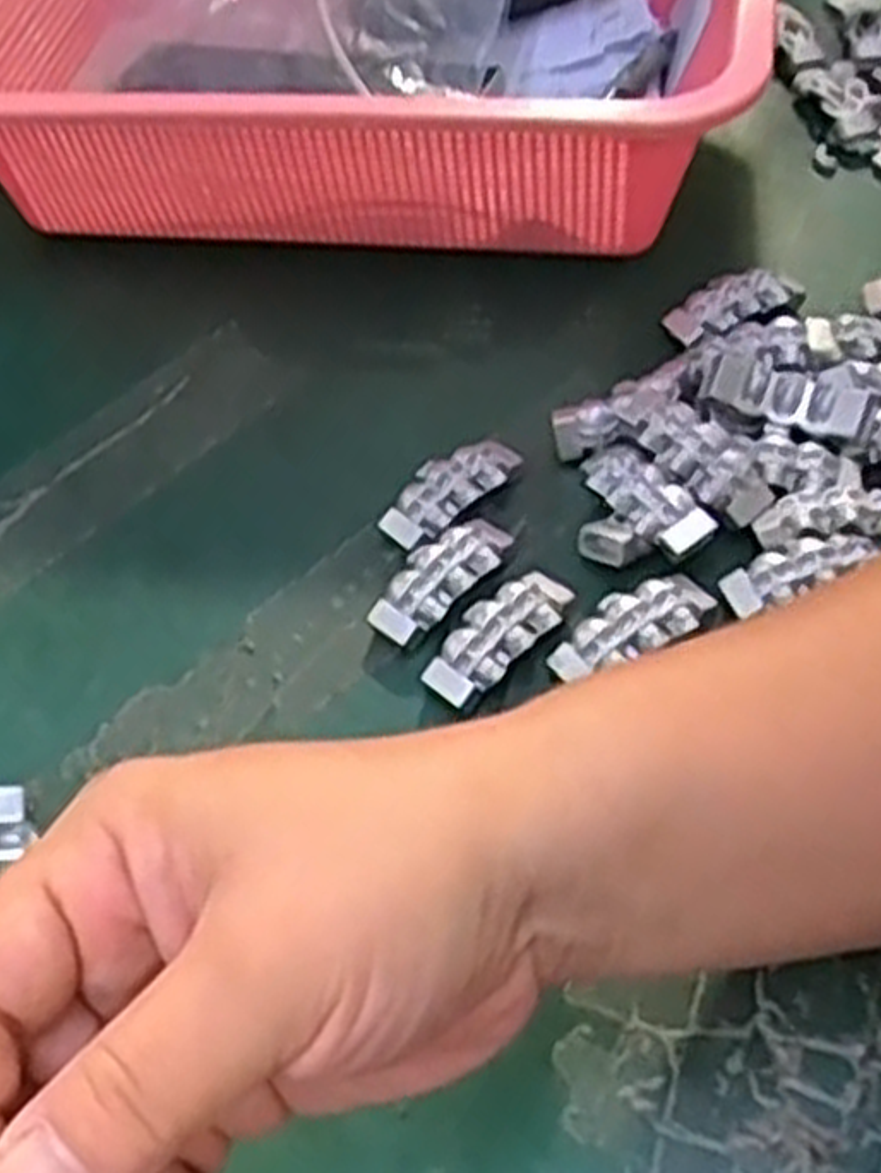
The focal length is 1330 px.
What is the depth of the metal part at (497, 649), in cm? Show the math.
Opposite edges: (433, 693), (553, 579)
Real size ~ 4.5 cm
Size in the image = sqrt((553 - 433)**2 + (693 - 579)**2) = 166 px
Depth = focal length * real size / size in the image = 1330 * 4.5 / 166 = 36.1 cm
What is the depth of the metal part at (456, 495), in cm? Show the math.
Opposite edges: (384, 535), (505, 445)
Real size ~ 4.6 cm
Size in the image = sqrt((505 - 384)**2 + (535 - 445)**2) = 151 px
Depth = focal length * real size / size in the image = 1330 * 4.6 / 151 = 40.5 cm
